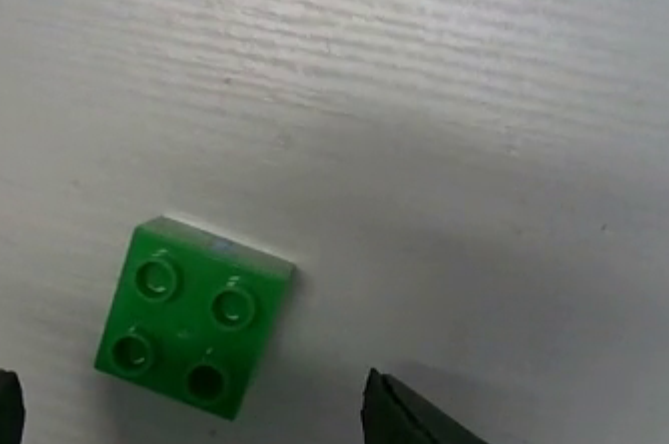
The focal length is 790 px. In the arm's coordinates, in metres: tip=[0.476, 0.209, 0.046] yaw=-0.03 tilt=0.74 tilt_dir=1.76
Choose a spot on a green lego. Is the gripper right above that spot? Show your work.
Green lego: at (199, 295)
Where the gripper would land: (201, 382)
Offset right in the picture ~ -0.001 m
Offset up in the picture ~ 0.018 m
Picture right, in the arm's axes = (cos(yaw), sin(yaw)) = (cos(-0.03), sin(-0.03)) = (1.000, -0.030)
Picture up, in the arm's axes = (-sin(yaw), cos(yaw)) = (0.030, 1.000)
Move = offset right * picture right + offset up * picture up = -0.001 * (1.000, -0.030) + 0.018 * (0.030, 1.000) = (0.000, 0.018) m
New position = tip + move = (0.476, 0.209) + (0.000, 0.018) = (0.476, 0.227) m
Distance to move = sqrt(0.000**2 + 0.018**2) = 0.018 m
Lined up (within 0.02 m)? 0.018 < 0.02, so yes
